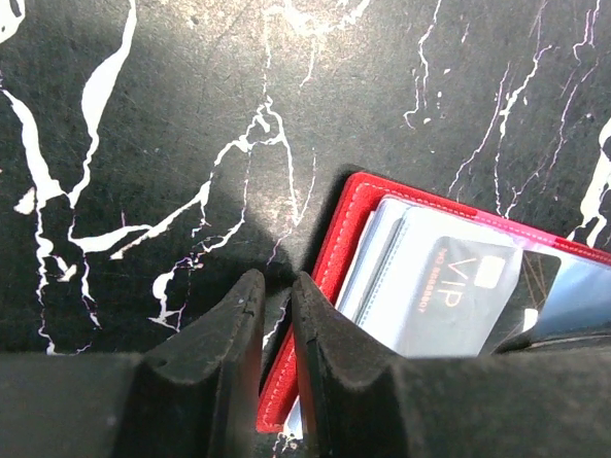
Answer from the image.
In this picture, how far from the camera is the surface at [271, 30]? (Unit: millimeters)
124 millimeters
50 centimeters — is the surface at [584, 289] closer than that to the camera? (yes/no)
Yes
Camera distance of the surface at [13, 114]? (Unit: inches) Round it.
4 inches
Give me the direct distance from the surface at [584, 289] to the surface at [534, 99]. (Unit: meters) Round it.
0.09 meters
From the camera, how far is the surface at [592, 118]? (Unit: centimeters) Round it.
18 centimeters
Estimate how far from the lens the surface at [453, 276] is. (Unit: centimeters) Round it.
16 centimeters
